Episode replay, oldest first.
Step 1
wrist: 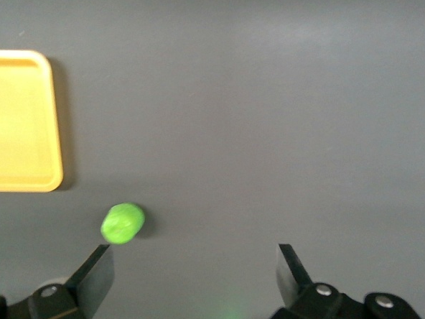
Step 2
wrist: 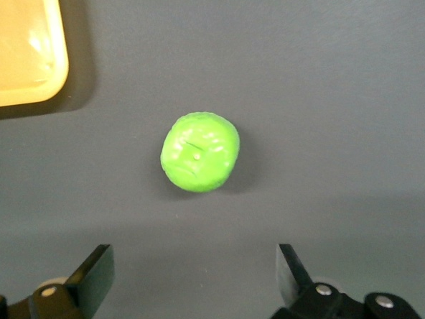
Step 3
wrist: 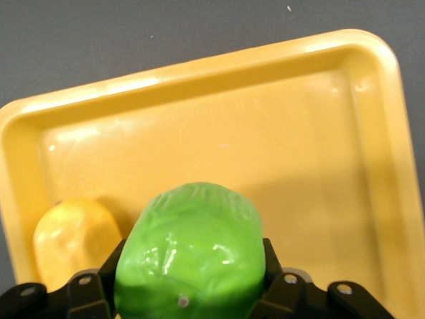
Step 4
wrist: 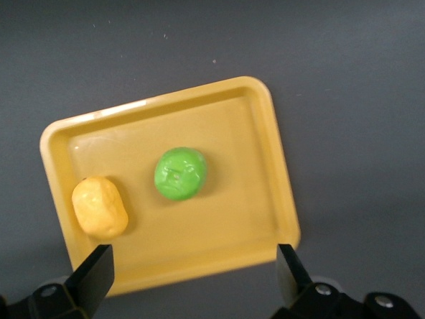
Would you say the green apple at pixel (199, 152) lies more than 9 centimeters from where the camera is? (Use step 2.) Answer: Yes.
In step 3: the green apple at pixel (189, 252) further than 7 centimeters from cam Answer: Yes.
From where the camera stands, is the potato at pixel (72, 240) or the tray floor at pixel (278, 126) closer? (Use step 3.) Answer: The potato.
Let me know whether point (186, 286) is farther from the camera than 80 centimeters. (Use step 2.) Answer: No.
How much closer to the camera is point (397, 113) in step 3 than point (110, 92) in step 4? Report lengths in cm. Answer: 19.7 centimeters.
